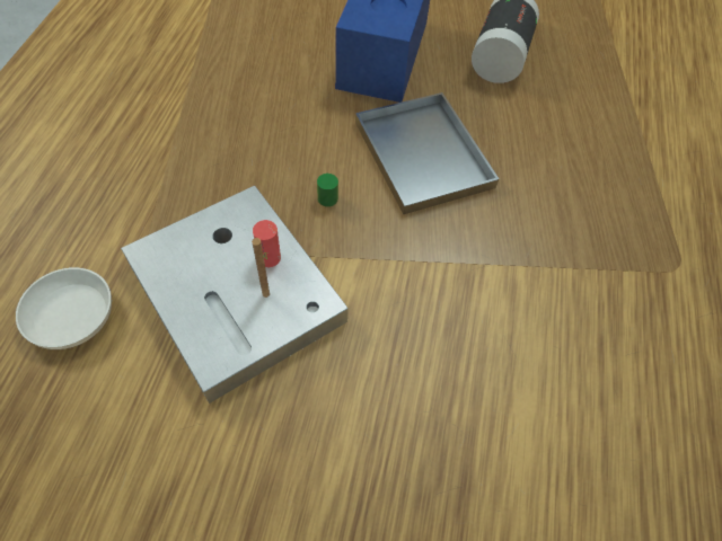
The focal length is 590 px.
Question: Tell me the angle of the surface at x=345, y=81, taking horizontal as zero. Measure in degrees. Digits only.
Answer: 90

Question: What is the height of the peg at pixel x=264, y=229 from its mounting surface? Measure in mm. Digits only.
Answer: 35

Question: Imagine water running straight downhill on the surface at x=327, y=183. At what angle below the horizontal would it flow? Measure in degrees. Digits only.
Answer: 2

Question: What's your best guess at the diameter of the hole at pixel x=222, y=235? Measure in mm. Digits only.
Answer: 15

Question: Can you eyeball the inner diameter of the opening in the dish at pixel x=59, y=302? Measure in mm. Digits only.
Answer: 62

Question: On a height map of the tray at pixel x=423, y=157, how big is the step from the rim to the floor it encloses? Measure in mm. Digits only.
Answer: 10

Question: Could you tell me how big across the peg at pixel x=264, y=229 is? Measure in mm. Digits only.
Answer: 17

